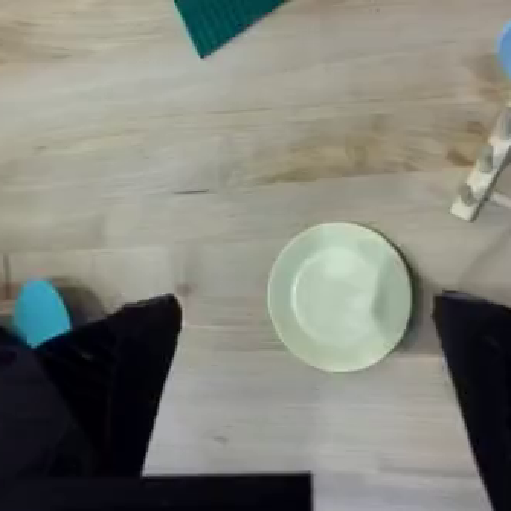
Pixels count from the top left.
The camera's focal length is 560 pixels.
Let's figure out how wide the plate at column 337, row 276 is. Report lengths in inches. 4.4 inches
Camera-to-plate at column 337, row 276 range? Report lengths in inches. 17.0 inches
